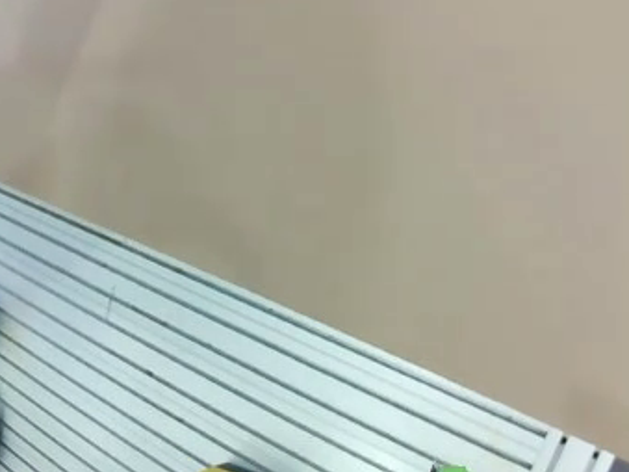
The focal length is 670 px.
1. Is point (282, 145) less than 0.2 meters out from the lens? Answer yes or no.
no
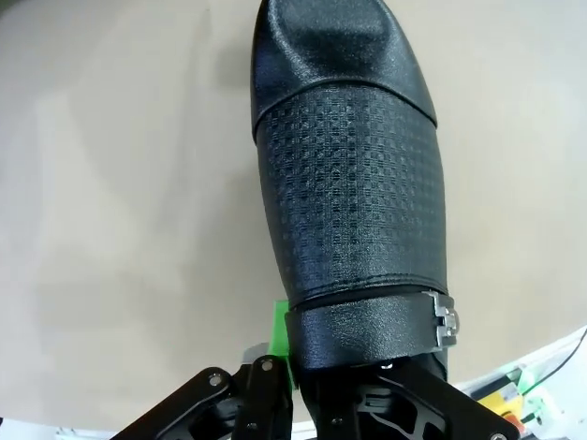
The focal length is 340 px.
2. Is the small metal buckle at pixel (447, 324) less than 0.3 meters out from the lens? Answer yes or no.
yes
